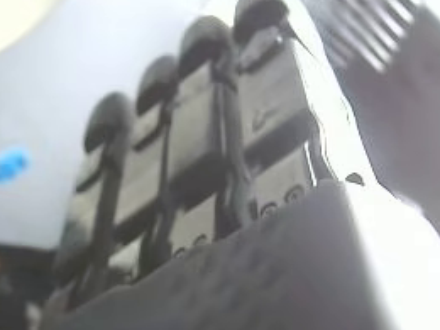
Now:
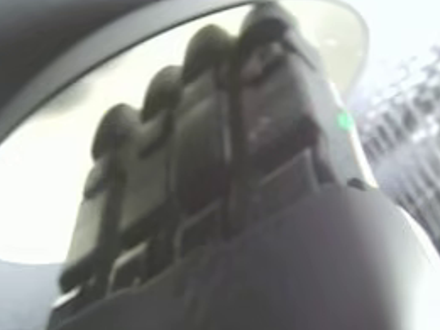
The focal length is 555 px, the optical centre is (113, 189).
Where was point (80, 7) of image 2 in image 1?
out of view
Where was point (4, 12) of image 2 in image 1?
out of view
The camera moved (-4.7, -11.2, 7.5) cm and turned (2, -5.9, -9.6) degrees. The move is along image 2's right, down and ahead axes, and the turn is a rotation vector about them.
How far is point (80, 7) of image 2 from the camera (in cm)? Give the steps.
Same point in image 1: out of view, so can't triangulate
Estimated depth: about 18.5 cm
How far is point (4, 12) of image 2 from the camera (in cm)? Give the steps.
Same point in image 1: out of view, so can't triangulate
Estimated depth: about 17.2 cm
